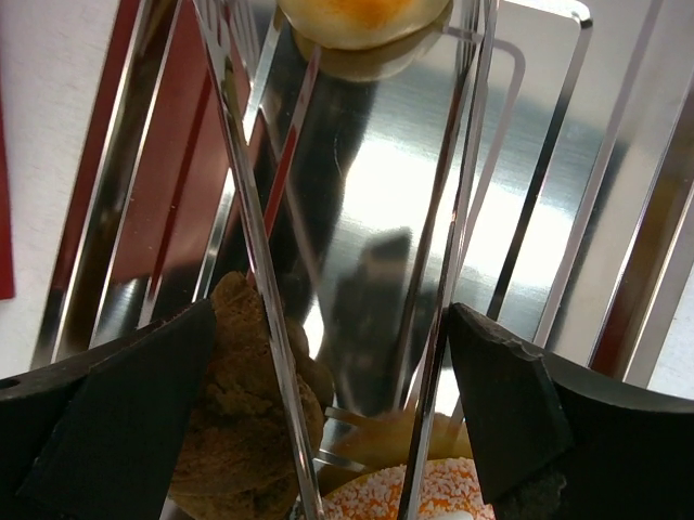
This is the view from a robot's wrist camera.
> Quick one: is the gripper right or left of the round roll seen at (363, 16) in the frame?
left
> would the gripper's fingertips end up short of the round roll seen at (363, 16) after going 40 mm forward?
yes
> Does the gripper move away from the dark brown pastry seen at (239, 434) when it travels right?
yes
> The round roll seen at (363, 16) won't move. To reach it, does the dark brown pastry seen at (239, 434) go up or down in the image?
up
